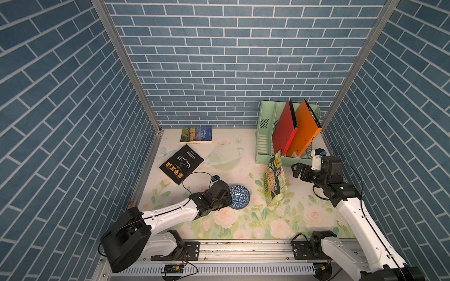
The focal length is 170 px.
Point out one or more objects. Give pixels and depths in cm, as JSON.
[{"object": "green oats bag", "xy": [275, 187], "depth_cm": 81.0}, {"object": "blue landscape book", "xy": [189, 135], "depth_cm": 117.9}, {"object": "red folder", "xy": [286, 134], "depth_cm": 83.9}]
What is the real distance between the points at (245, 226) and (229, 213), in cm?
9.8
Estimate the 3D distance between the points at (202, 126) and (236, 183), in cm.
52.1
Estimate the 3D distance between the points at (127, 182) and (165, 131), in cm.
42.8
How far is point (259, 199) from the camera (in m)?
0.904
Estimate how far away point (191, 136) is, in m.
1.172
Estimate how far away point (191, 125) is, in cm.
125.1
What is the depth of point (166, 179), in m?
0.981
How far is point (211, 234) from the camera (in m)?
0.799
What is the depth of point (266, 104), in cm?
101.7
